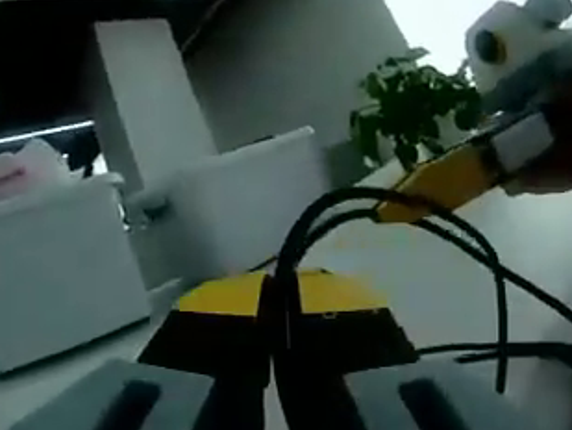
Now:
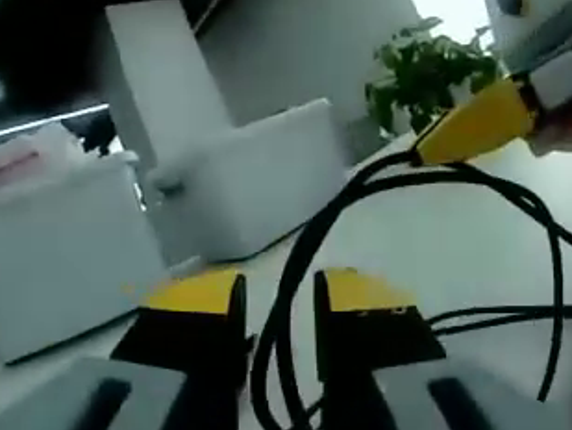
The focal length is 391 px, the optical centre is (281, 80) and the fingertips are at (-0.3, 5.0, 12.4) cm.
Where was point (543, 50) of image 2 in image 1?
[517, 99]
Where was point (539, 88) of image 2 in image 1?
[501, 151]
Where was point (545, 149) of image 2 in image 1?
[517, 191]
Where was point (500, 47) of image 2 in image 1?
[480, 88]
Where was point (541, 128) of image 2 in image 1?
[507, 182]
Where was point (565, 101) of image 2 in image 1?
[526, 163]
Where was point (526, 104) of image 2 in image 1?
[486, 168]
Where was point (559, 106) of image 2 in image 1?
[521, 167]
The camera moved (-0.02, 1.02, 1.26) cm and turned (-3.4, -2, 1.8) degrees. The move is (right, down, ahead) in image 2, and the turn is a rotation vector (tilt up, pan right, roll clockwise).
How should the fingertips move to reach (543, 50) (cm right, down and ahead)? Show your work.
Match in image 1: (517, 99)
Lens distortion: too large to triangulate
Estimated depth ≈ 20.2 cm
Right of the camera ≈ 16.1 cm
Down from the camera ≈ -1.8 cm
From the fingertips = (right, down, depth) - fingertips = (16.1, -1.8, 20.2) - (-0.3, 5.0, 12.4) = (16.4, -6.8, 7.8) cm
Is that point where the fingertips would close? no
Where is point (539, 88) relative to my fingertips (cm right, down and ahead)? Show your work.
Match in image 1: (501, 151)
Lens distortion: too large to triangulate
Estimated depth ≈ 14.9 cm
Right of the camera ≈ 11.6 cm
Down from the camera ≈ 0.3 cm
From the fingertips = (right, down, depth) - fingertips = (11.6, 0.3, 14.9) - (-0.3, 5.0, 12.4) = (11.9, -4.7, 2.5) cm
Is that point where the fingertips would close? no
